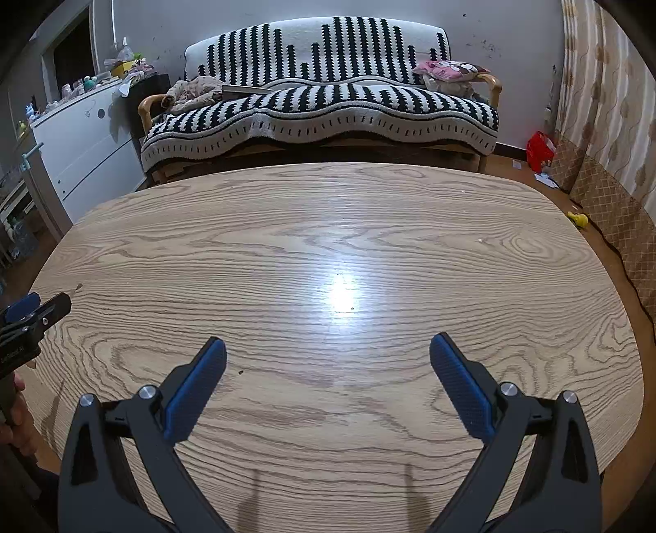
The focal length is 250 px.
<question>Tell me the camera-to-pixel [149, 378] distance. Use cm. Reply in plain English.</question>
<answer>I'd estimate 17.9 cm.</answer>
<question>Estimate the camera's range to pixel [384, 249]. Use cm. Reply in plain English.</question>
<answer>It's 27.6 cm away.</answer>
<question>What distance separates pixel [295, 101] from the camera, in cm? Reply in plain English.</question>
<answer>It's roughly 81.9 cm from the lens.</answer>
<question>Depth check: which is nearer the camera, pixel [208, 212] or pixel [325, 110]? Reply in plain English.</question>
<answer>It's pixel [208, 212].</answer>
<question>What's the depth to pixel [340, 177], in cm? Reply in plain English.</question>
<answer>Depth: 39.0 cm.</answer>
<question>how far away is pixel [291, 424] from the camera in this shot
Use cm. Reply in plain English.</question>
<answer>Approximately 16.1 cm.</answer>
